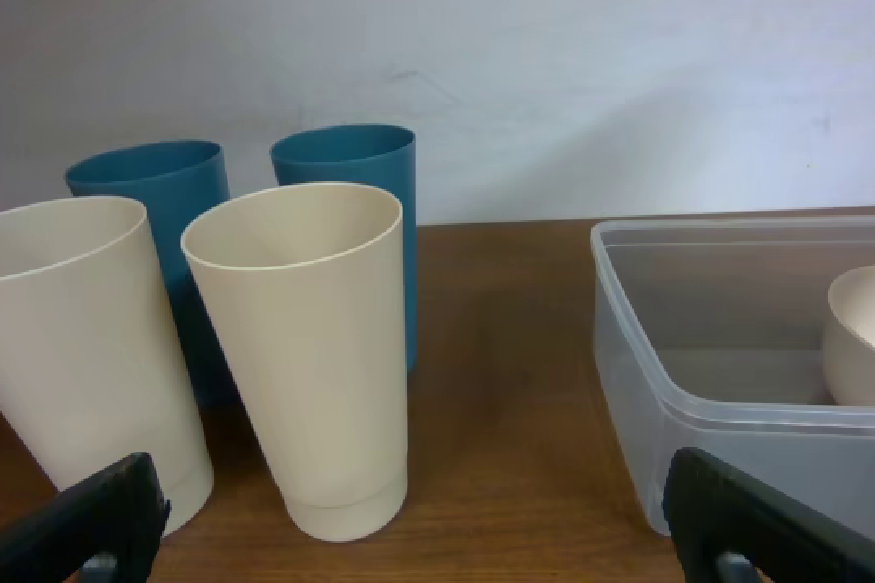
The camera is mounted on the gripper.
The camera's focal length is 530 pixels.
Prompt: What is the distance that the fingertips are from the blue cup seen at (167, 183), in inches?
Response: Approximately 9.8 inches.

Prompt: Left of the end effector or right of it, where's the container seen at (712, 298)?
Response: Right.

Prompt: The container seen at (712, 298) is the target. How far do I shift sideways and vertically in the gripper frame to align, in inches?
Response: Right 8.1 inches and down 3.7 inches.

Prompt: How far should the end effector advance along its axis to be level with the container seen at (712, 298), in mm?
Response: Approximately 260 millimeters.

